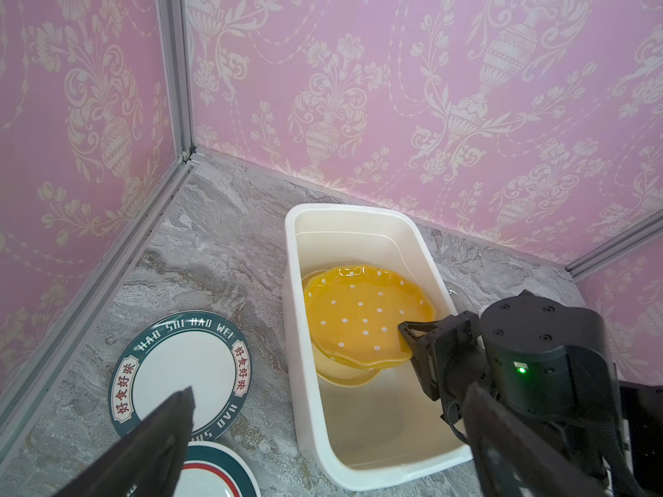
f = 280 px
In this image, the depth of the dotted plate @ (359,319) is roughly 15.8 in.
Compared with the surface at (494,460), the lettered plate @ (179,370) is farther from the lens by 13.0 in.
From the viewpoint of this photo, the surface at (274,95) is 23.9 in away.
Measured from the camera, the surface at (591,105) sits behind the surface at (499,392) by 13.7 in.
The lettered plate @ (179,370) and the dotted plate @ (359,319) are 10.8 in apart.
Looking through the camera, the surface at (559,126) is about 23.5 in away.
In this image, the depth of the surface at (523,443) is roughly 2.7 in.
In this image, the depth of the surface at (226,124) is roughly 26.2 in.
